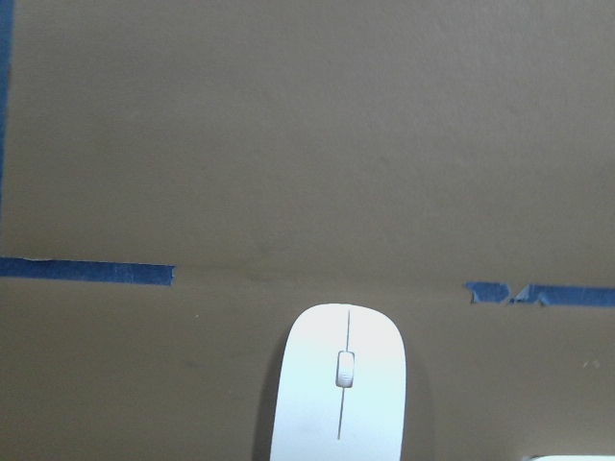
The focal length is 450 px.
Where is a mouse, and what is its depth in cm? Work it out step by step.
Pixel: (340, 403)
Edges: (279, 382), (405, 382)
Size in the image = 405 - 279 = 126 px
True size ~ 5.5 cm
Depth = focal length * true size / size in the image = 450 * 5.5 / 126 = 19.6 cm
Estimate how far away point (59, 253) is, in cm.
21.6
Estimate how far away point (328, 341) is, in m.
0.20
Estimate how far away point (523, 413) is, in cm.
21.6
